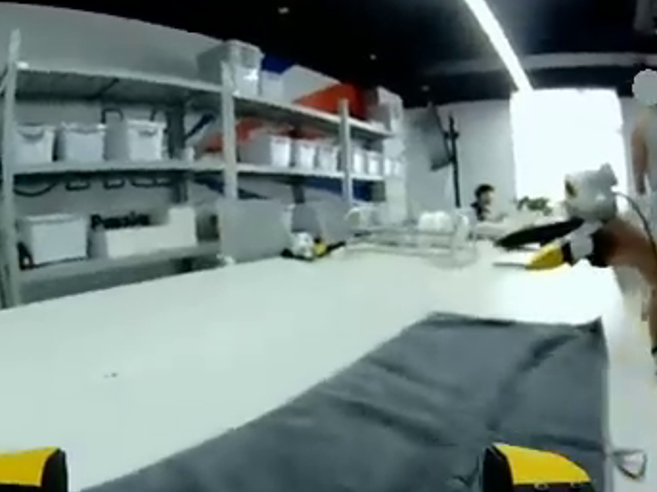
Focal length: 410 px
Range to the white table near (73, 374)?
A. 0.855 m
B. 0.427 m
B
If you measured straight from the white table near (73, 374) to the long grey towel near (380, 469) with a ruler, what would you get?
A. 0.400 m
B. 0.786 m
A
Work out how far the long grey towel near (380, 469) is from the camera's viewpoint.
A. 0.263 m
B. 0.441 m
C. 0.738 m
A
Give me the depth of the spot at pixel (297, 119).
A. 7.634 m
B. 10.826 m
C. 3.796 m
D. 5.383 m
C
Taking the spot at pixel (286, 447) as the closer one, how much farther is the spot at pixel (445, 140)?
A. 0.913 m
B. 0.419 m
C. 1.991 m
C
